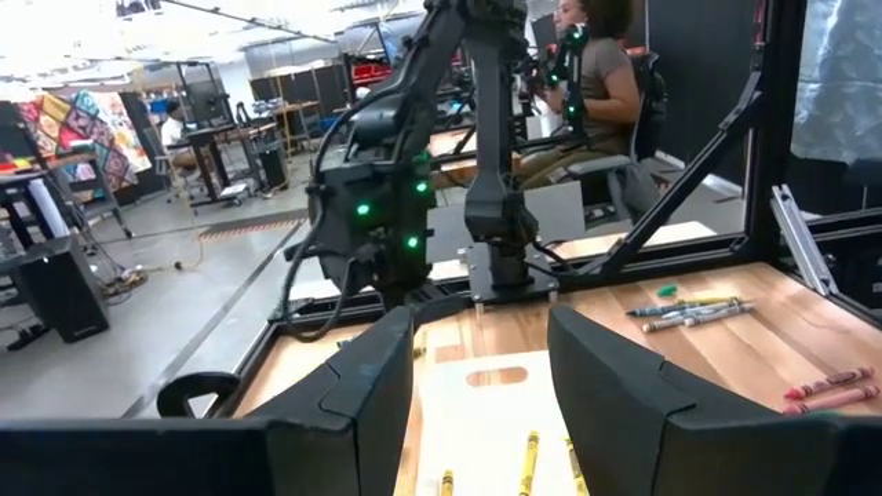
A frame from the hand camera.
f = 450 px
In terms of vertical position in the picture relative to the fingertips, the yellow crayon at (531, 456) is further down.
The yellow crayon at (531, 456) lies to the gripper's right.
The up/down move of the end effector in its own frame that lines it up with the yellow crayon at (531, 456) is 25 centimetres down.
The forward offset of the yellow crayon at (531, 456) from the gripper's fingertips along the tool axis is 22 centimetres.
